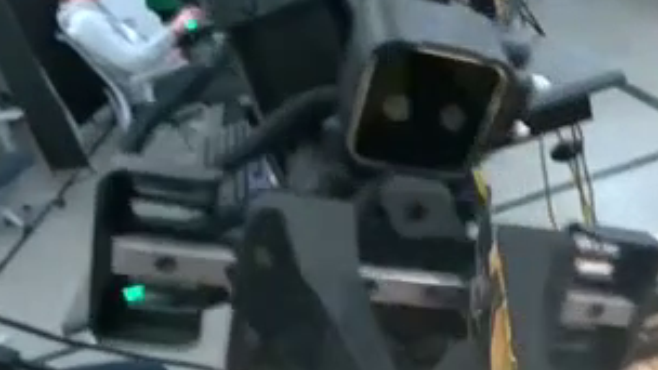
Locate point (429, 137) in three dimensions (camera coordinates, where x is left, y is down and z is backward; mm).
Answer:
(-33, -15, -228)

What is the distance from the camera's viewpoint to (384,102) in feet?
0.721

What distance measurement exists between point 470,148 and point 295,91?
78mm

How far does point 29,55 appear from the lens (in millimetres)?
4979

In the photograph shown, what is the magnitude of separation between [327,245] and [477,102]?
0.071 metres

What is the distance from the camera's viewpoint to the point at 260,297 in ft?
0.646

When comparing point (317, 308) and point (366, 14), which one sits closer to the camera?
point (317, 308)

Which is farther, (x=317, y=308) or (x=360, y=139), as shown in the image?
(x=360, y=139)

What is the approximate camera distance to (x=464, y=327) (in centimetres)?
22.7

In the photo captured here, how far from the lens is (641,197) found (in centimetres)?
252.1

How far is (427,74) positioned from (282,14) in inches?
3.03

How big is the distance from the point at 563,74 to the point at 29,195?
4607 mm

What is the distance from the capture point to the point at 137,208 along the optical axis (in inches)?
8.51

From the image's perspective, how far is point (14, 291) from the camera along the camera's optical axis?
3676mm

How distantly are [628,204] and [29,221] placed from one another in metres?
3.665

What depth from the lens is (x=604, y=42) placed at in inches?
169.38

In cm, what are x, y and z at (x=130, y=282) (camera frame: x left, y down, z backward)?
(5.9, 3.0, -21.9)

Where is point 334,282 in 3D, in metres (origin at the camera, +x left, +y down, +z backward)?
(-0.002, 0.025, -0.181)

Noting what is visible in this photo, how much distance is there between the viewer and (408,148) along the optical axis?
0.230 m

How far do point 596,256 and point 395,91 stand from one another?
0.285 ft
